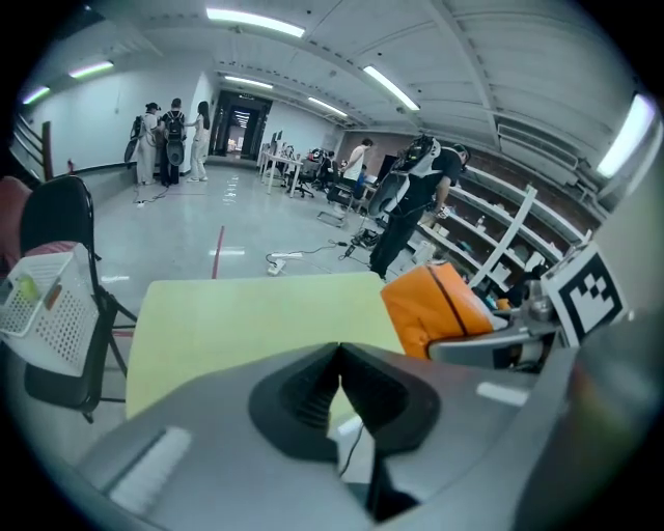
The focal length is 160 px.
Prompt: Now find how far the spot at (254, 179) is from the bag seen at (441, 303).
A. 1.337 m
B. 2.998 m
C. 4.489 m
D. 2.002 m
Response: C

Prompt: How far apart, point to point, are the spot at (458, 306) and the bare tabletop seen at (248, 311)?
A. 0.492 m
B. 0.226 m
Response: A

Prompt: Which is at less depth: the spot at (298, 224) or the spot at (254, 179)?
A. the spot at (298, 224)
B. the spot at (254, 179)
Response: A

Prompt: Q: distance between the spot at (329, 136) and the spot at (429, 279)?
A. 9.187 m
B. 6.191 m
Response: B

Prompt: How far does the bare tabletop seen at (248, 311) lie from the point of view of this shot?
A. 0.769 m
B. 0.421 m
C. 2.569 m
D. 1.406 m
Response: B

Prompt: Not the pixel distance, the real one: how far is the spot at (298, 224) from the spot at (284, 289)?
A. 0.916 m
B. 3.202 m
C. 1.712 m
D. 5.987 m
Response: C

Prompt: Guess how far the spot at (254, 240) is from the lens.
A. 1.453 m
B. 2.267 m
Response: A

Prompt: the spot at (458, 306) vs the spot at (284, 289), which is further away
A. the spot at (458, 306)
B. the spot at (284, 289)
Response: B

